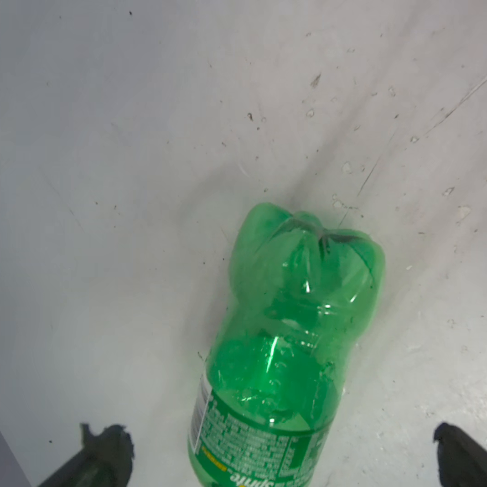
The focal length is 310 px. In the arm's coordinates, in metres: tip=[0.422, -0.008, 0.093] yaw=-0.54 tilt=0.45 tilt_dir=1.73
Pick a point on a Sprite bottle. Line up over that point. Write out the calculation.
Sprite bottle: pixel (282, 354)
Spot straight below the gripper: (303, 406)
Error right in the picture ≈ -0.008 m
Error up in the picture ≈ 0.017 m
Picture right, in the arm's axes = (cos(yaw), sin(yaw)) = (cos(-0.54), sin(-0.54)) = (0.858, -0.514)
Picture up, in the arm's axes = (-sin(yaw), cos(yaw)) = (0.514, 0.858)
Move = error right × picture right + error up × picture up = -0.008 × (0.858, -0.514) + 0.017 × (0.514, 0.858) = (0.002, 0.019) m
Goal = tip + move = (0.422, -0.008) + (0.002, 0.019) = (0.424, 0.011) m
Distance to move = √(0.002² + 0.019²) = 0.019 m
Lined up before the move (within 0.02 m)? 0.019 < 0.02, so yes
